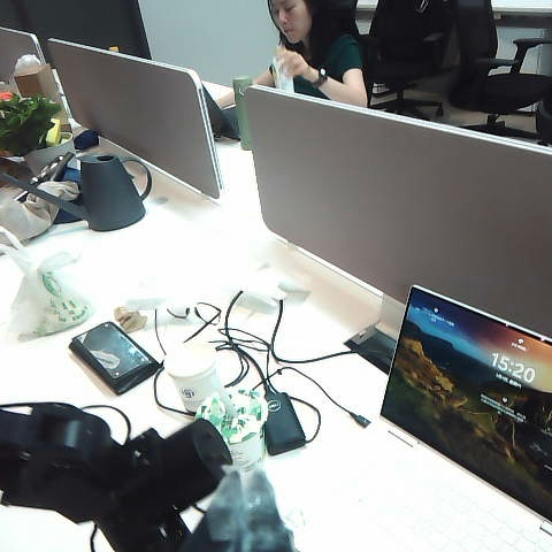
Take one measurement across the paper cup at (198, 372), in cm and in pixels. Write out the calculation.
Real size ~ 6.3 cm
Edges: (175, 384), (215, 364)
Size in the image = sqrt((215 - 175)**2 + (384 - 364)**2) = 45 px
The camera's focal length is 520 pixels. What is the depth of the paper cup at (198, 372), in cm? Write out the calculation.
Depth = focal length * real size / size in the image = 520 * 6.3 / 45 = 72.8 cm
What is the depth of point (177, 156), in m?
1.51
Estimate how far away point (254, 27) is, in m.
4.35
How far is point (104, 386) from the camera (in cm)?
85.8
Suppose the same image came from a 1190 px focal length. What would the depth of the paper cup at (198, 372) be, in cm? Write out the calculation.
Depth = focal length * real size / size in the image = 1190 * 6.3 / 45 = 166.6 cm
